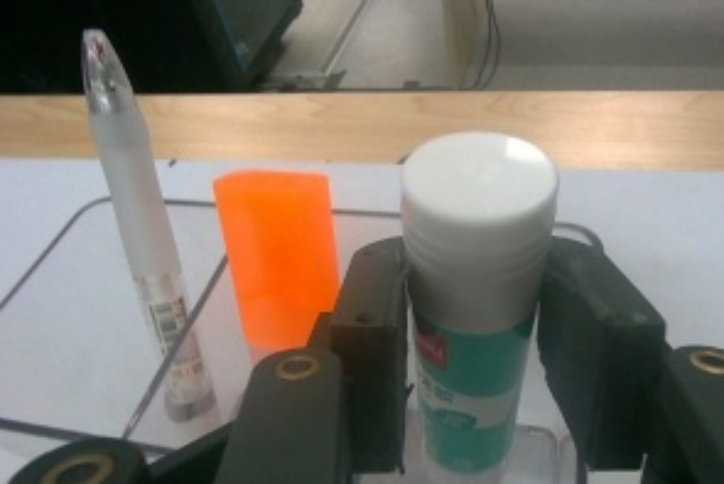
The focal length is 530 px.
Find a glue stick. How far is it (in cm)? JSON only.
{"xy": [477, 288], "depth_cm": 9.1}
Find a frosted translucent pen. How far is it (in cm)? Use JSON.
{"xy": [138, 214], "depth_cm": 12.3}
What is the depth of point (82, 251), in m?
0.13
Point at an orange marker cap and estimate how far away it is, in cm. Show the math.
Position in the image: (276, 256)
Opposite edges: (231, 269), (335, 248)
Apparent size = √((335 - 231)² + (269 - 248)²) = 106 px
Real size ≈ 2.3 cm
Depth = focal length × real size / apparent size = 530 × 2.3 / 106 = 11.5 cm
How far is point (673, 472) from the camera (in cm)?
7.3
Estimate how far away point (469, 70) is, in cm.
154.1
